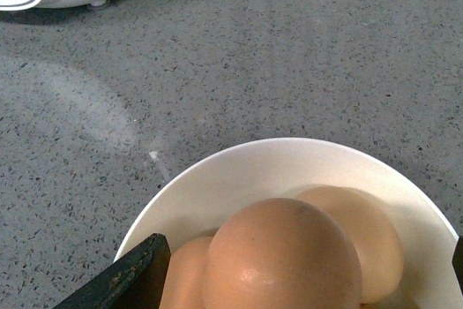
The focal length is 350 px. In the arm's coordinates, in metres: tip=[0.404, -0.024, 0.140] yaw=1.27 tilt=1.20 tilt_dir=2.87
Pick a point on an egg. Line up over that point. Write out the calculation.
Egg: at (282, 281)
Spot straight below the gripper: (304, 245)
Gap right in the picture ≈ -0.006 m
Gap up in the picture ≈ -0.015 m
Picture right, in the arm's axes = (cos(yaw), sin(yaw)) = (cos(1.27), sin(1.27)) = (0.296, 0.955)
Picture up, in the arm's axes = (-sin(yaw), cos(yaw)) = (-0.955, 0.296)
Move = gap right × picture right + gap up × picture up = -0.006 × (0.296, 0.955) + (-0.015) × (-0.955, 0.296) = (0.013, -0.010) m
Target = tip + move = (0.404, -0.024) + (0.013, -0.010) = (0.417, -0.034) m
Length of the move = √(0.013² + (-0.010)²) = 0.016 m
Lined up before moving (within 0.02 m)? 0.016 < 0.02, so yes
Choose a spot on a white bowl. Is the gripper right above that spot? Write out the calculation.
White bowl: at (251, 171)
Spot straight below the gripper: (304, 245)
Gap right in the picture ≈ -0.019 m
Gap up in the picture ≈ 0.042 m
Picture right, in the arm's axes = (cos(yaw), sin(yaw)) = (cos(1.27), sin(1.27)) = (0.296, 0.955)
Picture up, in the arm's axes = (-sin(yaw), cos(yaw)) = (-0.955, 0.296)
Move = gap right × picture right + gap up × picture up = -0.019 × (0.296, 0.955) + 0.042 × (-0.955, 0.296) = (-0.046, -0.006) m
Target = tip + move = (0.404, -0.024) + (-0.046, -0.006) = (0.358, -0.030) m
Length of the move = √((-0.046)² + (-0.006)²) = 0.046 m
Lined up (within 0.02 m)? 0.046 ≥ 0.02, so no
